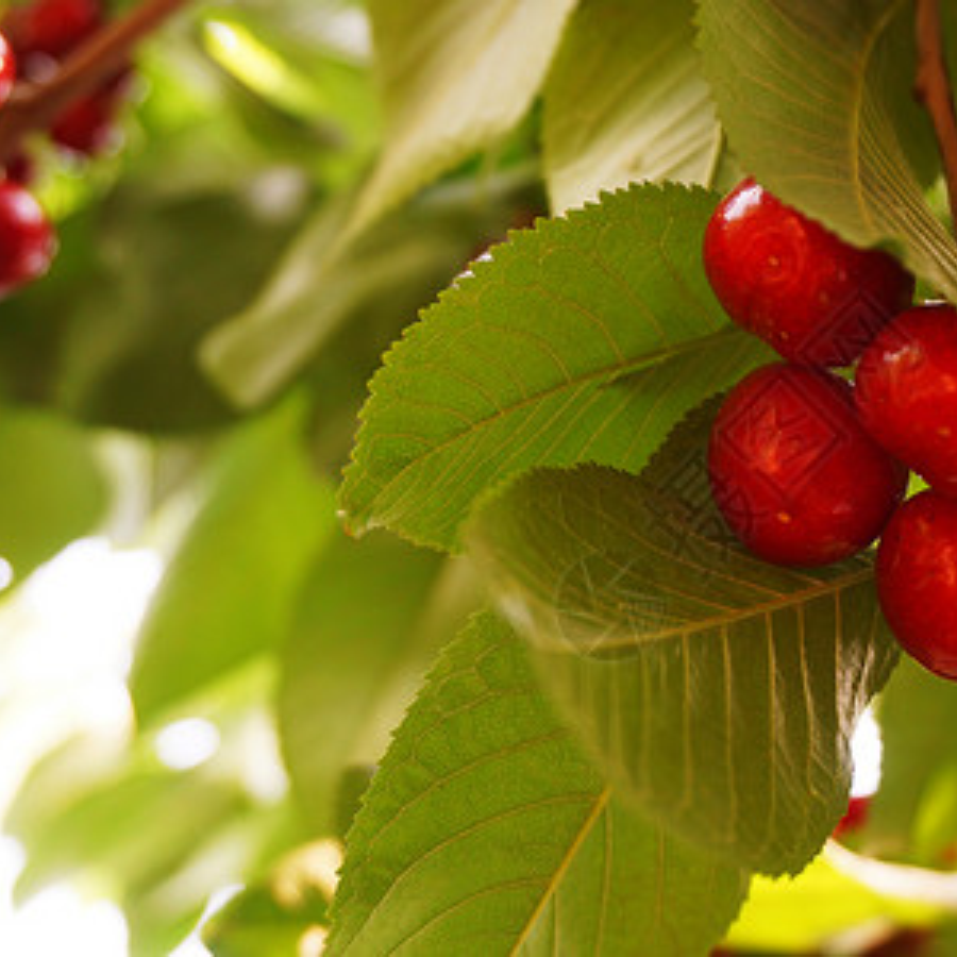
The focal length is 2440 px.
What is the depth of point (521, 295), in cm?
25.7
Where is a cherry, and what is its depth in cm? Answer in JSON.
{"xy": [799, 279], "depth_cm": 24.7}
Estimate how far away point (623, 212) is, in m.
0.262
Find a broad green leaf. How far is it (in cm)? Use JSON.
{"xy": [547, 362], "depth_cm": 26.2}
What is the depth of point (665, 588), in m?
0.248
